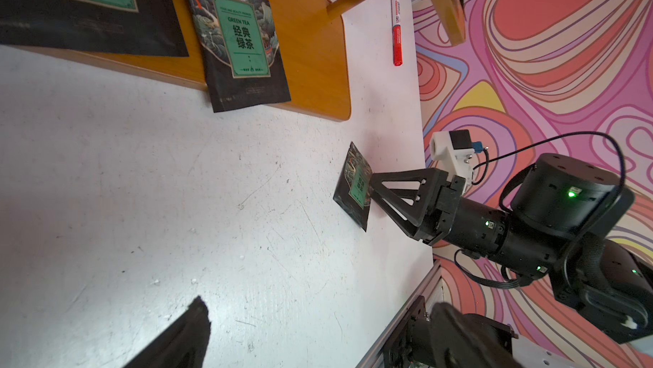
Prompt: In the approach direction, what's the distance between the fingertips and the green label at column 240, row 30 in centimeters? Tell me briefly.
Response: About 14 centimetres along the axis.

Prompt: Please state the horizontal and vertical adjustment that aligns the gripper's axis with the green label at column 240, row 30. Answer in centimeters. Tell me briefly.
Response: Go 6 centimetres left and 10 centimetres up.

